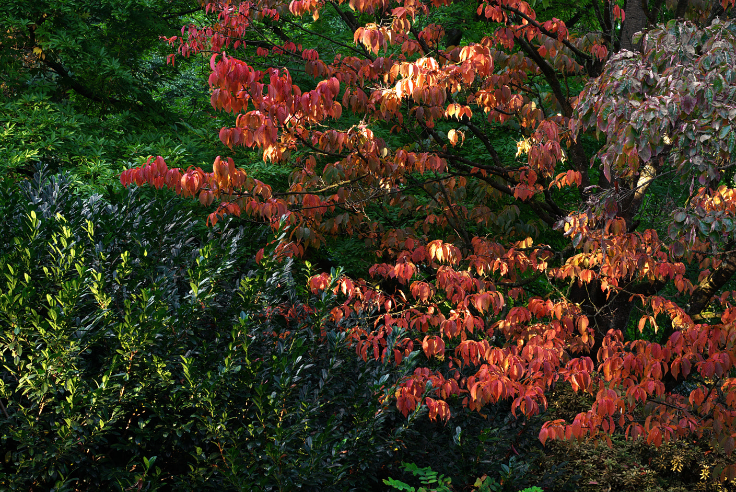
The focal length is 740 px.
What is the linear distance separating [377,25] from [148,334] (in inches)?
120

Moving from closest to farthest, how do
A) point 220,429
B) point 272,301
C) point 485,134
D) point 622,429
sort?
point 220,429
point 272,301
point 622,429
point 485,134

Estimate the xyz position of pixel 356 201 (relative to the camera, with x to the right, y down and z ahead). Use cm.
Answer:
(-12, -44, 733)

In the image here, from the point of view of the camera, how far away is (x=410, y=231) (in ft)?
24.8

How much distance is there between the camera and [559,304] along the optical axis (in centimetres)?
660

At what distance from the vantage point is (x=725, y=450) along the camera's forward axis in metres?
6.32

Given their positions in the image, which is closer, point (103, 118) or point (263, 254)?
point (263, 254)

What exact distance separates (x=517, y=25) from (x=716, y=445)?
4.15 meters

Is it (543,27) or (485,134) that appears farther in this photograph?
(485,134)

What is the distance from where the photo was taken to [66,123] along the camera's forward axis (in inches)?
335

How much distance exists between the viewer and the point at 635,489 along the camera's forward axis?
7.43m

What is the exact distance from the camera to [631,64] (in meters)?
4.82

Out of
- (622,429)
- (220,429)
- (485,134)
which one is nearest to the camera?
(220,429)

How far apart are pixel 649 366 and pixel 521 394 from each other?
1.02 meters

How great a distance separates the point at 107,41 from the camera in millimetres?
9972

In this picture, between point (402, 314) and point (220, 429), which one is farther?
point (402, 314)

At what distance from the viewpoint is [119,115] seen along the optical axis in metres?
9.38

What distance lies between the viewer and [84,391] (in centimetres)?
490

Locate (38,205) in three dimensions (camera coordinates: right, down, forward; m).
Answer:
(-2.80, -0.35, 6.11)

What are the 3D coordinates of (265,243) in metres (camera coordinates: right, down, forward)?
(-1.26, -0.03, 9.02)

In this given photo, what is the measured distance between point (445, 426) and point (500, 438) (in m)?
0.51

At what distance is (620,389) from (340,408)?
2472 mm

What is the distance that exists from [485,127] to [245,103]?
203 inches
